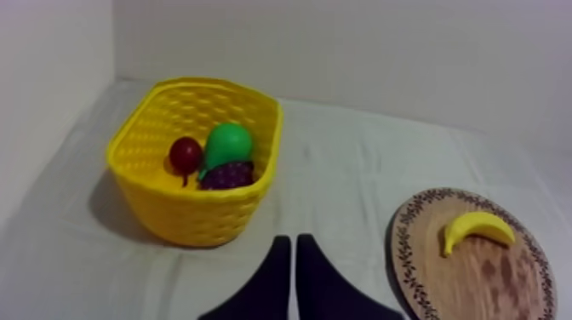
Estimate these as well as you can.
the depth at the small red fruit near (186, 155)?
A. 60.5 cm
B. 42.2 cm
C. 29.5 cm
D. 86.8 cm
B. 42.2 cm
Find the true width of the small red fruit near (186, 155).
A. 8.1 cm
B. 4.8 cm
B. 4.8 cm
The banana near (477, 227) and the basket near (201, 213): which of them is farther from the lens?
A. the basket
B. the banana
B. the banana
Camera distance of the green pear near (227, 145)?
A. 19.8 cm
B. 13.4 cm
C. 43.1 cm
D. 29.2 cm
C. 43.1 cm
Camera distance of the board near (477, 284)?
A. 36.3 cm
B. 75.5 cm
A. 36.3 cm
